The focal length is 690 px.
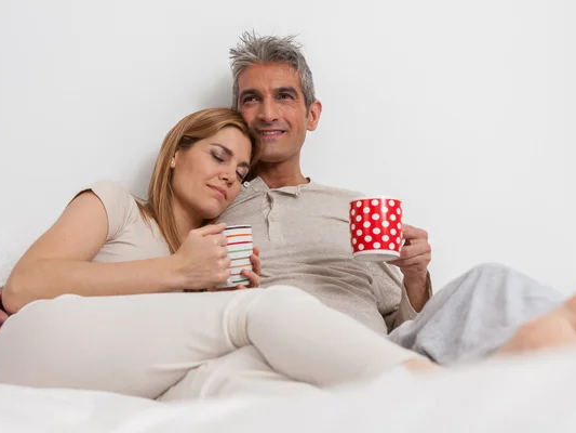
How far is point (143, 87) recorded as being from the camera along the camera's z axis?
2.02 metres

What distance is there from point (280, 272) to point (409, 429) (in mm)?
1082

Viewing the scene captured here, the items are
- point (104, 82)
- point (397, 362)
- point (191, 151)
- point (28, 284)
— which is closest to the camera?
point (397, 362)

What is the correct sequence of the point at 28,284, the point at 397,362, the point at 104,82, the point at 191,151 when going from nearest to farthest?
the point at 397,362 < the point at 28,284 < the point at 191,151 < the point at 104,82

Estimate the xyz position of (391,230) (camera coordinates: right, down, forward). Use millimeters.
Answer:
(197, 26, 1313)

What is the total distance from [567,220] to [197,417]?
1.68 metres

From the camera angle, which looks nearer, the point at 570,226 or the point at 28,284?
the point at 28,284

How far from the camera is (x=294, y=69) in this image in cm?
194

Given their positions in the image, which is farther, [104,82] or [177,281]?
[104,82]

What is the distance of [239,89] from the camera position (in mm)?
1921

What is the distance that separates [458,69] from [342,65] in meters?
0.36

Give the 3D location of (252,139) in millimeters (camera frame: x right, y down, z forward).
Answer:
(-93, -202, 1801)

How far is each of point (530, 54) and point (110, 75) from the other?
1.28 metres

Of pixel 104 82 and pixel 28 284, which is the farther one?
pixel 104 82

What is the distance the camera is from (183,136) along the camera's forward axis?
1.72 metres

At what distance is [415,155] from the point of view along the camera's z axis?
208 cm

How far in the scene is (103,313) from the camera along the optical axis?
3.36 feet

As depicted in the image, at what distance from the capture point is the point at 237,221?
178 centimetres

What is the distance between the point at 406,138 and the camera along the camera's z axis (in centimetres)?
208

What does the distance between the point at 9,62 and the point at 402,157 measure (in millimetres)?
1183

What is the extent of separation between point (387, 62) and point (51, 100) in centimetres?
101

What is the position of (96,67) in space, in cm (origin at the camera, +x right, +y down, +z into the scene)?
(-56, -43, 200)

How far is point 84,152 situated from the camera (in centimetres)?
196
